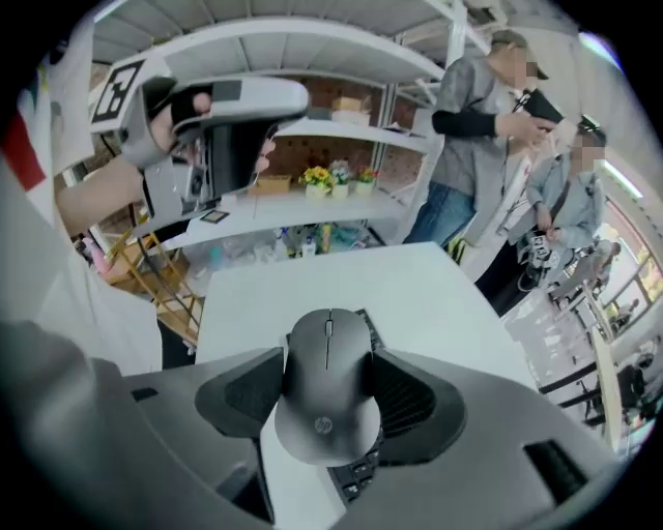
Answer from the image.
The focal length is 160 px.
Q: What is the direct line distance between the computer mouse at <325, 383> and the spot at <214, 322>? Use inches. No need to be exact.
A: They're about 9 inches apart.
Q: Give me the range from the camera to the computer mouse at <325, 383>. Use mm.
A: 89 millimeters or so.
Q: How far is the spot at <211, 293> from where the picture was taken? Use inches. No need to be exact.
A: 10 inches from the camera.
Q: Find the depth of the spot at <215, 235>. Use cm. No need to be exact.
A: Around 66 centimeters.
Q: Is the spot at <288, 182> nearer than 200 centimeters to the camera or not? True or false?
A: true
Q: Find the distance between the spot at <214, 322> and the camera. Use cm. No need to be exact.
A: Looks like 22 centimeters.
